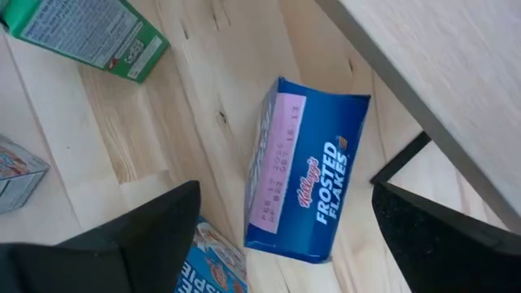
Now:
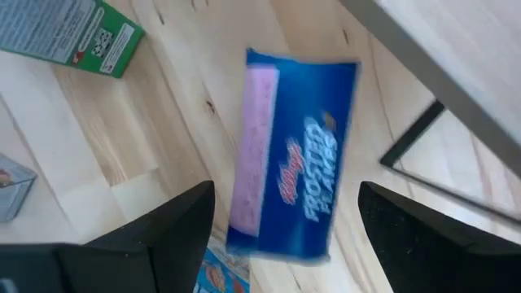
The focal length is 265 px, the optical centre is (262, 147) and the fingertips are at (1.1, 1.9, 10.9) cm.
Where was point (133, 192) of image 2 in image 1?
[141, 191]
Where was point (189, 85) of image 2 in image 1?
[205, 96]
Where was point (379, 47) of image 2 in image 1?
[380, 83]
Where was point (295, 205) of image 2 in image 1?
[309, 208]
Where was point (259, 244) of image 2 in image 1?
[275, 241]
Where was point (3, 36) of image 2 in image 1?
[63, 42]
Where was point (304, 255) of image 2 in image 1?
[310, 254]
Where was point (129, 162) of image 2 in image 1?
[141, 162]
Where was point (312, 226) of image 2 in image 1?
[320, 228]
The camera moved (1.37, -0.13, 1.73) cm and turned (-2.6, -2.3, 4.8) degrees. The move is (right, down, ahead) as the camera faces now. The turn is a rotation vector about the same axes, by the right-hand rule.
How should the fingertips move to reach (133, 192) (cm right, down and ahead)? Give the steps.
Match in image 1: (141, 191)
Lens distortion: small
Corrected for the turn = (141, 191) rotated by (2.6, 2.3, -4.8) degrees = (158, 187)
Disparity in x = 158 - 133 = 25 px
Pixels from centre = 158 - 262 = -104 px
Depth = (focal length * move right - pixels from centre * move ahead) / disparity = (265 * 1.37 - (-104) * 1.73) / 25 = (363.05 - (-179.92)) / 25 = 542.97 / 25 = 21.7 cm
Right of the camera = (x - centre x) * depth / focal length = (133 - 262) * 21.7 / 265 = -10.6 cm
Down from the camera = (y - centre y) * depth / focal length = (192 - 147) * 21.7 / 265 = 3.7 cm
Offset = (right, down, depth) - fingertips = (-10.6, 3.7, 21.7) - (1.1, 1.9, 10.9) = (-11.7, 1.8, 10.8) cm
Would the fingertips close on that exact spot? no
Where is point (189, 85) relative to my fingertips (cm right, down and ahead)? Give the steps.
Match in image 1: (205, 96)
Lens distortion: small
Corrected for the turn = (205, 96) rotated by (2.6, 2.3, -4.8) degrees = (211, 88)
Disparity in x = 211 - 189 = 22 px
Pixels from centre = 211 - 262 = -51 px
Depth = (focal length * move right - pixels from centre * move ahead) / disparity = (265 * 1.37 - (-51) * 1.73) / 22 = (363.05 - (-88.23)) / 22 = 451.28 / 22 = 20.5 cm
Right of the camera = (x - centre x) * depth / focal length = (189 - 262) * 20.5 / 265 = -5.6 cm
Down from the camera = (y - centre y) * depth / focal length = (85 - 147) * 20.5 / 265 = -4.8 cm
Offset = (right, down, depth) - fingertips = (-5.6, -4.8, 20.5) - (1.1, 1.9, 10.9) = (-6.7, -6.7, 9.6) cm
Would the fingertips close on that exact spot? no
